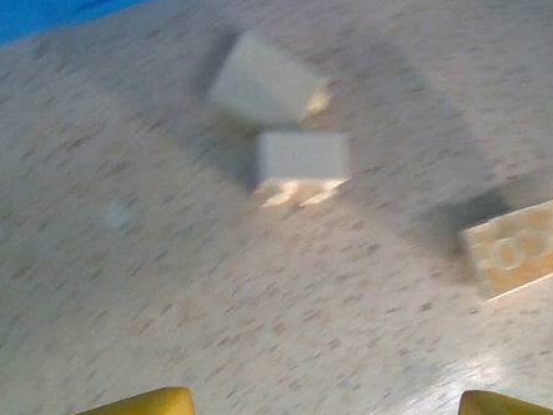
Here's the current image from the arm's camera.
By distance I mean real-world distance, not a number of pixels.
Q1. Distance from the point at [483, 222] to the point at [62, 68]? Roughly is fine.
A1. Roughly 18 centimetres

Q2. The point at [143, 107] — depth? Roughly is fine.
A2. Roughly 21 centimetres

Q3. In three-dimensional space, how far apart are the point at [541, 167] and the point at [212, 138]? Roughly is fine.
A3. Roughly 16 centimetres

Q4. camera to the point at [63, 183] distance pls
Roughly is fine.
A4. Roughly 20 centimetres

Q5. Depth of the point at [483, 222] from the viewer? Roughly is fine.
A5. Roughly 21 centimetres

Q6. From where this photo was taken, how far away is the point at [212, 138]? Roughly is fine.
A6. Roughly 21 centimetres

